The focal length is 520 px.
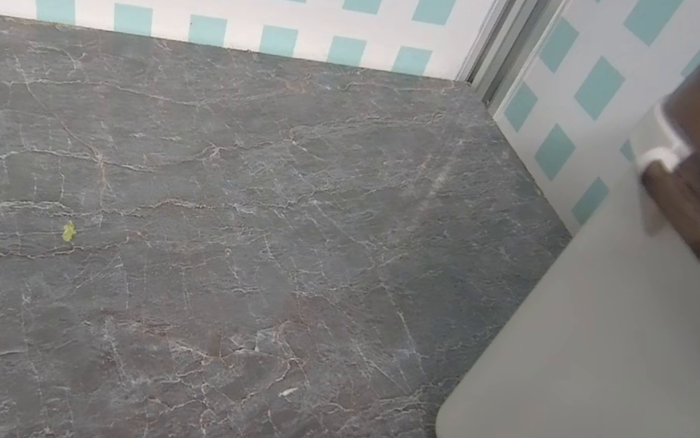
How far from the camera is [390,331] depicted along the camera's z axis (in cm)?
25.7

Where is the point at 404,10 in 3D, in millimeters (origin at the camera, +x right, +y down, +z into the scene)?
(37, -162, 493)

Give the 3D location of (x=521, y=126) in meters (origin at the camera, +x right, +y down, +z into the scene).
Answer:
(0.130, -0.066, 0.489)

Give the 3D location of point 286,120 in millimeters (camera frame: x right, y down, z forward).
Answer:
(-46, -61, 364)

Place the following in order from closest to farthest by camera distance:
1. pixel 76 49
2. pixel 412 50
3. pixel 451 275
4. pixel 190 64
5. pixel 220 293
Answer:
1. pixel 220 293
2. pixel 451 275
3. pixel 76 49
4. pixel 190 64
5. pixel 412 50

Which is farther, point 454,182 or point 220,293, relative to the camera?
point 454,182

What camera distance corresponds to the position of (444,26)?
1.682 ft

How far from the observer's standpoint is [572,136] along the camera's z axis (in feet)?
1.448

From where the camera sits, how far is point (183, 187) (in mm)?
281

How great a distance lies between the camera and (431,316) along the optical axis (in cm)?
27.4

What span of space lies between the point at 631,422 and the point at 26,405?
18.1cm

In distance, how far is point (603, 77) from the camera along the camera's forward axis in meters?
0.427

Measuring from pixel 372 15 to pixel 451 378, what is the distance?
1.081ft

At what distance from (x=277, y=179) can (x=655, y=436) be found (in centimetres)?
22.8

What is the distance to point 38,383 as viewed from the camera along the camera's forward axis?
0.172 metres

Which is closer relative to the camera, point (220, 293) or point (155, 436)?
point (155, 436)

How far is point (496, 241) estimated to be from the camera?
340mm

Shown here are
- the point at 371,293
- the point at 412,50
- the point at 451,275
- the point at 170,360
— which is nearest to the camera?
the point at 170,360

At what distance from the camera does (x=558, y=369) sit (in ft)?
0.504

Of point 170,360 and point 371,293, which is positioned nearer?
point 170,360

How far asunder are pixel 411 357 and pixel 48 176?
20.2 cm

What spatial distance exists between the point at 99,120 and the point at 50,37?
9.9 cm

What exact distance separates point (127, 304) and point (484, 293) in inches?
7.33
